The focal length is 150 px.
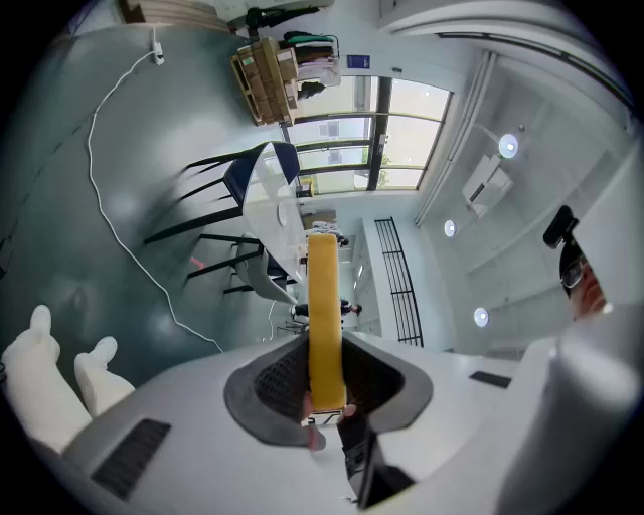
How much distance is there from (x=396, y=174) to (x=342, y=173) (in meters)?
1.89

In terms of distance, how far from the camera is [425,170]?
13.820 feet

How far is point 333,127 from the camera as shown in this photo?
323.7 centimetres

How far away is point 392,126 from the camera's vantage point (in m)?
3.09

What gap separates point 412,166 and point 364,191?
1849mm

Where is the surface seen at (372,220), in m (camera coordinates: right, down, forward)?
(2.099, -1.571, 6.099)

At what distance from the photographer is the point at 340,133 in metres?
3.38

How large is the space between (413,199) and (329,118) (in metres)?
4.08

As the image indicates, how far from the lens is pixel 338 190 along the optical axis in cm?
521.9

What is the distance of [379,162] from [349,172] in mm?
1017

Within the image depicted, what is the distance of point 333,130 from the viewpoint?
3.31m

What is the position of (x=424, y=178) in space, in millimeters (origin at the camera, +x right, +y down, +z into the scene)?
(3583, -2823, 4428)

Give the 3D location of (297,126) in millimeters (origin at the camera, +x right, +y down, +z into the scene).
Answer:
(-656, -3419, 3170)

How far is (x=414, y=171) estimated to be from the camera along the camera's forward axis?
433.3 cm

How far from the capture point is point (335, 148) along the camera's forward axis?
12.446 feet

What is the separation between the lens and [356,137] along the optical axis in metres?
3.47
